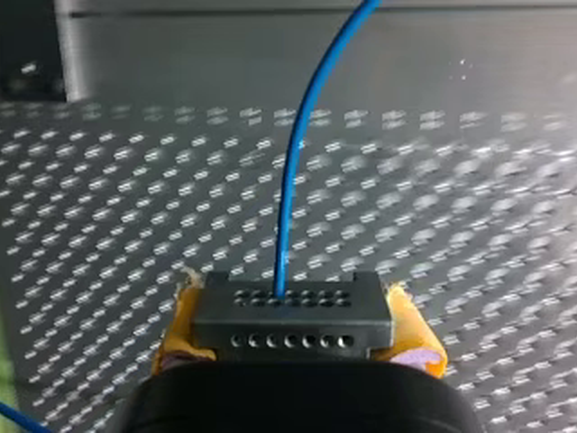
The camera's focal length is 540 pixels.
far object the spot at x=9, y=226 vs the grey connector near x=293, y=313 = The spot at x=9, y=226.
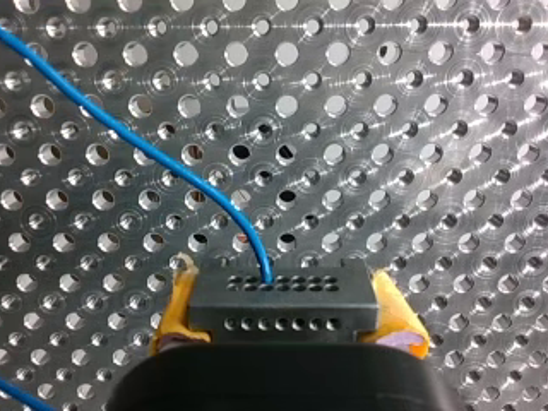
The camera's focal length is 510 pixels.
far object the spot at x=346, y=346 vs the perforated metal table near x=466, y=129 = The perforated metal table near x=466, y=129.
